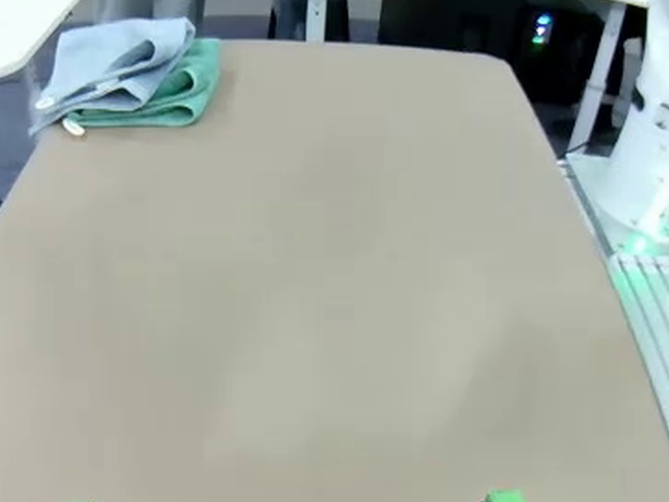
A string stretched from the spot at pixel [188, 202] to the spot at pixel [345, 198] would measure 15.3 cm.
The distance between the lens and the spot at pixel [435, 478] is 42.7 cm.
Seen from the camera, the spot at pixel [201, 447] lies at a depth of 43.2 cm.
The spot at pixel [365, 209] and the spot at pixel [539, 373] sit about 23.7 cm from each other.
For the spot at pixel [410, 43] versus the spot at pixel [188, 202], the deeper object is the spot at pixel [410, 43].
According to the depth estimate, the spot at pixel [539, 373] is 50.4 cm from the camera.
